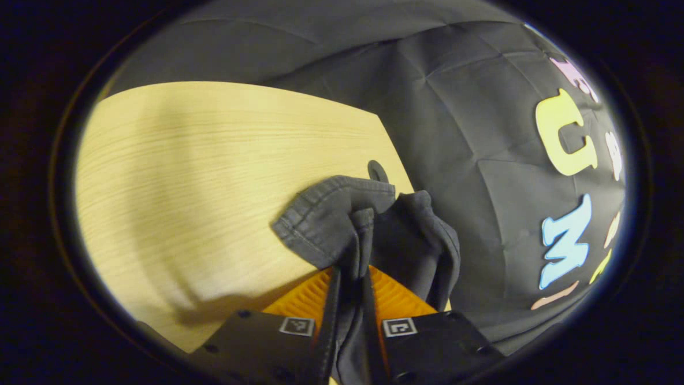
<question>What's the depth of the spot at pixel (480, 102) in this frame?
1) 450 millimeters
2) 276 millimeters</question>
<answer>1</answer>
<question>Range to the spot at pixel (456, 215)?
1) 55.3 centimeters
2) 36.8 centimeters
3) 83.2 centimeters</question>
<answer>1</answer>
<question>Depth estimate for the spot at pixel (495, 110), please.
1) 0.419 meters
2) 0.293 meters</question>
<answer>1</answer>
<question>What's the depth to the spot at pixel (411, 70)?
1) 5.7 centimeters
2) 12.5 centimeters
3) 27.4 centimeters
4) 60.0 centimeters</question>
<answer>4</answer>
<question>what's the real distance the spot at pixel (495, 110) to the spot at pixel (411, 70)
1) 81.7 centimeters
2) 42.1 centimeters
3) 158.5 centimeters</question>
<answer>2</answer>
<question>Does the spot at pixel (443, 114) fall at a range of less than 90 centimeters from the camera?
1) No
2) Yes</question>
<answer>2</answer>
